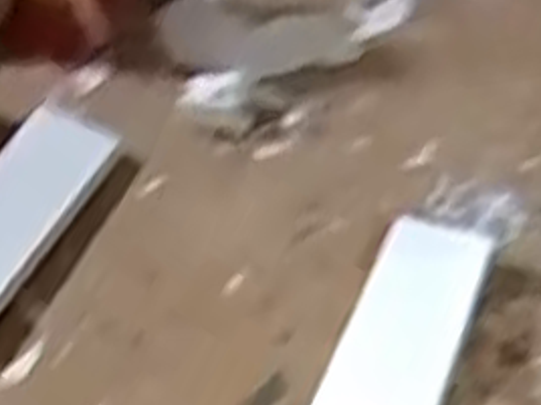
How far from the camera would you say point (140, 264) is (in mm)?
681

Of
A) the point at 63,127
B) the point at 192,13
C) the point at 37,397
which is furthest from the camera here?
the point at 192,13

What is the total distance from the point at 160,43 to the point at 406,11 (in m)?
0.151

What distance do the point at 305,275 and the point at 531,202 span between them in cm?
14.1

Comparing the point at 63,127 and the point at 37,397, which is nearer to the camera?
the point at 37,397

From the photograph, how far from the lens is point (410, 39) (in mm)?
778

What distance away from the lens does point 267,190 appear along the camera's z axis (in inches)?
27.99

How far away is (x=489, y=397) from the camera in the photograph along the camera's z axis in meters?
0.643

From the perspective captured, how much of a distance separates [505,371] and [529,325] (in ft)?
0.103

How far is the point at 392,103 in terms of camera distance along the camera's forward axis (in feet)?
2.463

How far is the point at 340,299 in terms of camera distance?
2.157 ft

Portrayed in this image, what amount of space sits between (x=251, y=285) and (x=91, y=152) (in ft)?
0.378

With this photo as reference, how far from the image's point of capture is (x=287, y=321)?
25.85 inches

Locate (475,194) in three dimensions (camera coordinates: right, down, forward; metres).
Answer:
(0.113, -0.004, 0.726)

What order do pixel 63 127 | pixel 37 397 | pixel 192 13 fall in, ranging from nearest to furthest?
pixel 37 397, pixel 63 127, pixel 192 13

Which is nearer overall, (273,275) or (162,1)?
(273,275)

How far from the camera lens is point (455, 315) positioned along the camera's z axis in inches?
24.92

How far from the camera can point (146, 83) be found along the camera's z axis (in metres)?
0.751

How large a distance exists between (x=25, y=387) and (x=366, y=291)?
0.173 metres

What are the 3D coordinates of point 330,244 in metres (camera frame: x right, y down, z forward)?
(0.031, 0.022, 0.684)

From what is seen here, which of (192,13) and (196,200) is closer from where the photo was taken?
(196,200)

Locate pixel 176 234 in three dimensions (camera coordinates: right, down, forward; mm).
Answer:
(-50, 17, 692)
